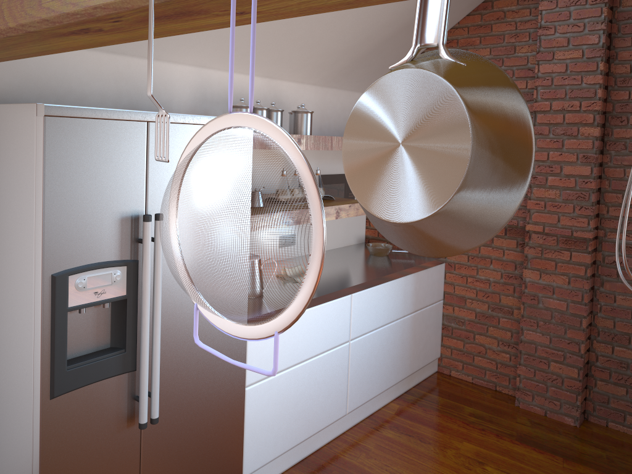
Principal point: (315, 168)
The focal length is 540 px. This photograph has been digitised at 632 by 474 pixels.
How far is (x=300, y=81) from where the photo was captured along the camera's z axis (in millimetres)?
3681

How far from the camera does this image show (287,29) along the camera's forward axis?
121 inches

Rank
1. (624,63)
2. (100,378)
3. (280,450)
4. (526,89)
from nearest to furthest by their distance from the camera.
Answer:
1. (100,378)
2. (280,450)
3. (624,63)
4. (526,89)

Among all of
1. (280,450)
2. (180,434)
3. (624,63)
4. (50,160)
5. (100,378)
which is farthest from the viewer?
(624,63)

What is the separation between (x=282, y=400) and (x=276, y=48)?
193 cm

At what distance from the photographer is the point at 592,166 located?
3242mm

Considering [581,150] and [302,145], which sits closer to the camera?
[302,145]

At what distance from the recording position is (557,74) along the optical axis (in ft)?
11.0

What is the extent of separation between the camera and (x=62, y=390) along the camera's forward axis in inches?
70.6

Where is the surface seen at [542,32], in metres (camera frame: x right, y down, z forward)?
(1.42, -0.85, 3.40)

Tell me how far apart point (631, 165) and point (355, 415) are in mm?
2211

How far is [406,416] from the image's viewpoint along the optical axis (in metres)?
3.36

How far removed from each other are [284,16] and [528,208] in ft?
9.94

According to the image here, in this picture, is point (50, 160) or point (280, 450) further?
point (280, 450)

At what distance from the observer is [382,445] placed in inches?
119

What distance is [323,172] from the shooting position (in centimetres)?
396

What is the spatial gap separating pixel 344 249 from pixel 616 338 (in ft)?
6.11

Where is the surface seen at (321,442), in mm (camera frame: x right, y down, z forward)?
(32, 1508, 2987)

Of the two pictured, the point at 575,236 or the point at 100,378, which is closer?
the point at 100,378

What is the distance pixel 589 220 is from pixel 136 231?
103 inches

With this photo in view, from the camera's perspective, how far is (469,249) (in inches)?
18.7

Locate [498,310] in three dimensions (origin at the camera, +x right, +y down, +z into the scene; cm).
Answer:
(126, 98, 375)

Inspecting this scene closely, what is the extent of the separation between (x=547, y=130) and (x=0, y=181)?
117 inches
